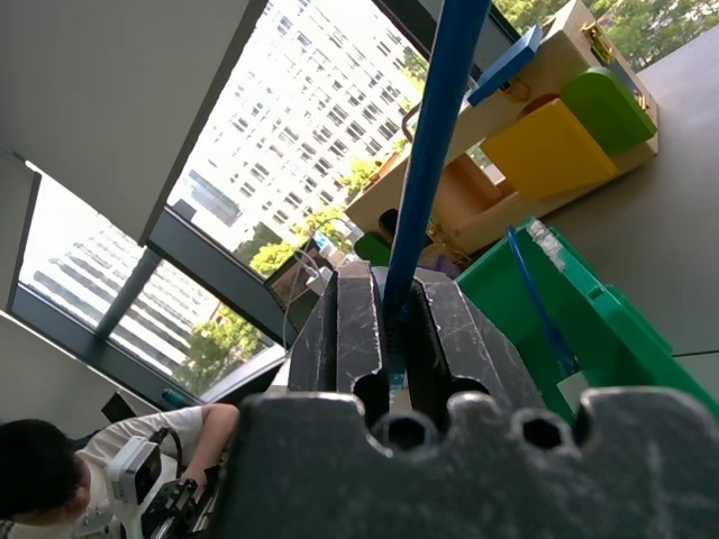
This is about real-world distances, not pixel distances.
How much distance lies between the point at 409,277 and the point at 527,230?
0.900ft

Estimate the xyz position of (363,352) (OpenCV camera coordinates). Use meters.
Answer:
(0.002, 0.013, 0.069)

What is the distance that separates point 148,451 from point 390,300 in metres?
0.489

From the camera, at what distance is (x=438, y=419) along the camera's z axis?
0.069 meters

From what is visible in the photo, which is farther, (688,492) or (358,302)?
(358,302)

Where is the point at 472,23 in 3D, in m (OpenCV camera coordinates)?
(0.017, -0.035, 0.062)

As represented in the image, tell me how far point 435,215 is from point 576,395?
0.331 metres

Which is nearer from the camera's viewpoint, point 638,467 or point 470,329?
point 638,467

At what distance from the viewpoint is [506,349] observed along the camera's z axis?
7.3cm

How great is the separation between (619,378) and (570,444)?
0.227 m

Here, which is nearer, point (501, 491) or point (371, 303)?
point (501, 491)

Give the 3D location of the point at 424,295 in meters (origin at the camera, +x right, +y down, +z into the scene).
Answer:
(0.014, 0.005, 0.085)

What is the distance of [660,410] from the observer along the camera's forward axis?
0.194 feet

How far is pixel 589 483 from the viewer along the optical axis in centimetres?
5.2

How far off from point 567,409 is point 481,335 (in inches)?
9.22

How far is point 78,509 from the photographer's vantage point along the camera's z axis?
99.2 cm

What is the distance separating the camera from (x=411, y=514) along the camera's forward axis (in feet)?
0.160

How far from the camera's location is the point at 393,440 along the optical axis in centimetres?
6.4

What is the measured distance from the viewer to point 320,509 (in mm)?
50

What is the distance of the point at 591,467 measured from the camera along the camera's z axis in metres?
0.053
